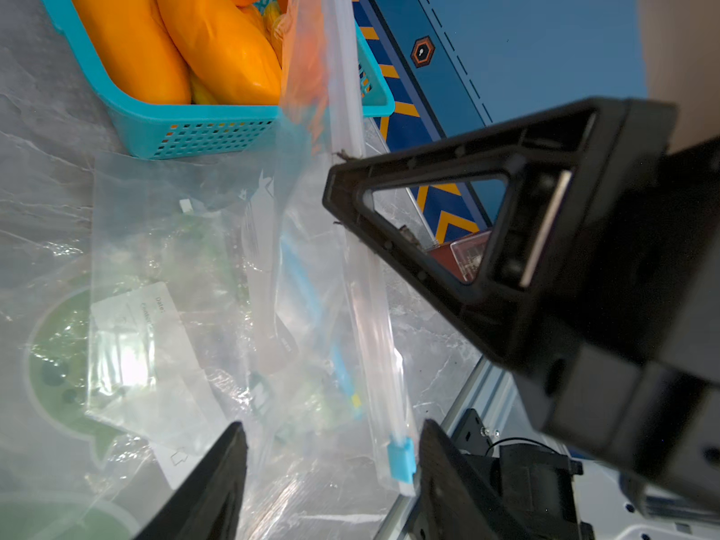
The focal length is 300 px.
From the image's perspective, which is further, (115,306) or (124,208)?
(124,208)

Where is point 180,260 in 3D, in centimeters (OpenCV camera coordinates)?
(-17.1, -0.9, 27.3)

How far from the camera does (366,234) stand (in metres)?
0.110

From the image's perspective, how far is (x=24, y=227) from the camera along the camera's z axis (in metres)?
0.206

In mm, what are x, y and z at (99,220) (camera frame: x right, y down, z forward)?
(-223, -40, 240)

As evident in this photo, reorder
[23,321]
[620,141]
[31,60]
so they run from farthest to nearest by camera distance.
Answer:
[31,60], [23,321], [620,141]

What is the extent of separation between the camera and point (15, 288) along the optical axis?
7.66 inches

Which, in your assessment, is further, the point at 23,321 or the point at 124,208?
the point at 124,208

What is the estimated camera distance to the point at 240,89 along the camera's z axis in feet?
0.864

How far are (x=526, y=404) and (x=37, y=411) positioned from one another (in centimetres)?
28.3

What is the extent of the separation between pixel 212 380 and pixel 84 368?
0.092 m

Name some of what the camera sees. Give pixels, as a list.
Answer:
- blue slider (401, 460)

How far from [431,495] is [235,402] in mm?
232

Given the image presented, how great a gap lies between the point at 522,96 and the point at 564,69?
2.25 inches

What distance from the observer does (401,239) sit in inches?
4.15

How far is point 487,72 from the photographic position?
51.7cm

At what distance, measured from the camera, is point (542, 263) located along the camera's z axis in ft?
0.261

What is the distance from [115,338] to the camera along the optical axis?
0.223m
